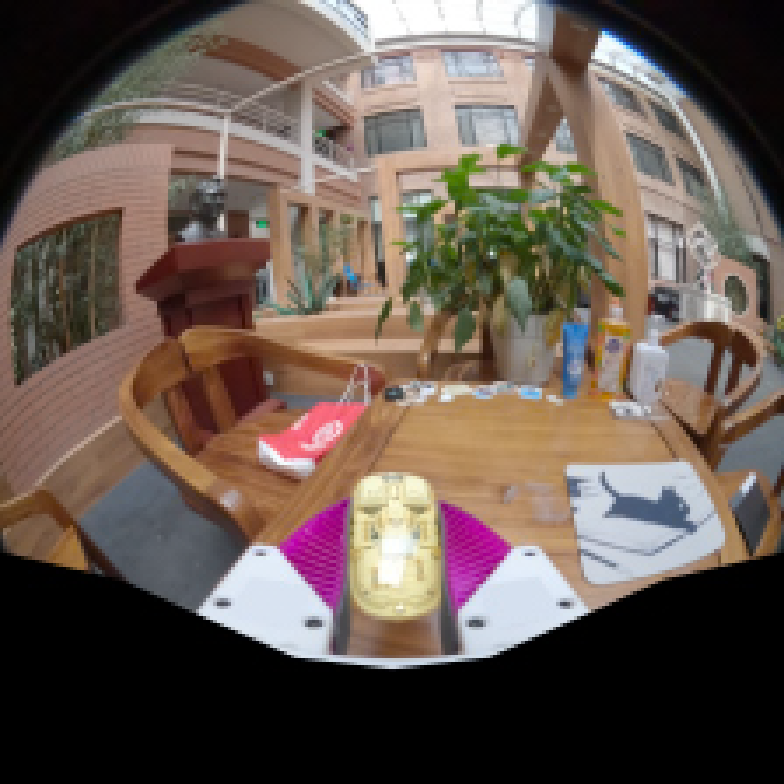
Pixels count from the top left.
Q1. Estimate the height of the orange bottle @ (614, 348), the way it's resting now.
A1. about 0.168 m

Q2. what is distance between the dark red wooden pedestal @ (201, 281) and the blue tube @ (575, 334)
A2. about 1.497 m

